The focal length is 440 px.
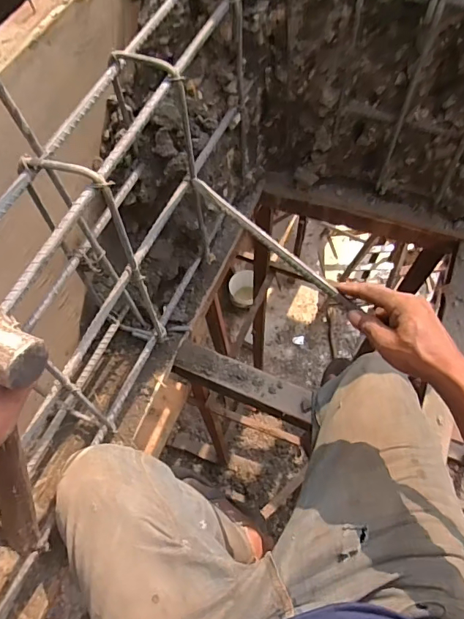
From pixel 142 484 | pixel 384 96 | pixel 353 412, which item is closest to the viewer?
pixel 142 484

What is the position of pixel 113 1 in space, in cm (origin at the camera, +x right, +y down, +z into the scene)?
(-15.0, -39.2, 55.9)

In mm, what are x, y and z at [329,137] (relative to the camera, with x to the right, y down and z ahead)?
(171, -303, 768)

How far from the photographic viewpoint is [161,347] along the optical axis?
28.51 inches

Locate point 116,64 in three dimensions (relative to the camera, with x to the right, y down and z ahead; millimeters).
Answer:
(-130, -274, 493)

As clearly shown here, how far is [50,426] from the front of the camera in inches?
24.86

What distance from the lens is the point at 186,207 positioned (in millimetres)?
699

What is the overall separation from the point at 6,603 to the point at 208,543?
0.846 ft

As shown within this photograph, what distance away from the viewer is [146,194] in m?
0.632

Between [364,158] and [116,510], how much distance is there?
0.693 m

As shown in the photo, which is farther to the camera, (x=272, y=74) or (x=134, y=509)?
(x=272, y=74)

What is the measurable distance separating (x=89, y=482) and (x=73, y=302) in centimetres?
27.8

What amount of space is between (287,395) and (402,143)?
463 millimetres

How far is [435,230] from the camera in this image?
2.696 feet

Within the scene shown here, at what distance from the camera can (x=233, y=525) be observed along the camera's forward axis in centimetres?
72.0

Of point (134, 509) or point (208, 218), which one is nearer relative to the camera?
point (134, 509)

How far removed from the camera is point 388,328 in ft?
1.483

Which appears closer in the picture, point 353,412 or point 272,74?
point 353,412

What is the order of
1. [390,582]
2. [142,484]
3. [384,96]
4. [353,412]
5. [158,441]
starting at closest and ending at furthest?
[390,582] < [142,484] < [353,412] < [384,96] < [158,441]

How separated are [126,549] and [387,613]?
11.12 inches

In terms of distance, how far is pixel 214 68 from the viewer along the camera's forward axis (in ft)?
2.084

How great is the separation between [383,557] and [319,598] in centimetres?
8.3

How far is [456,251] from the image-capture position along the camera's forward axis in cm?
82.4
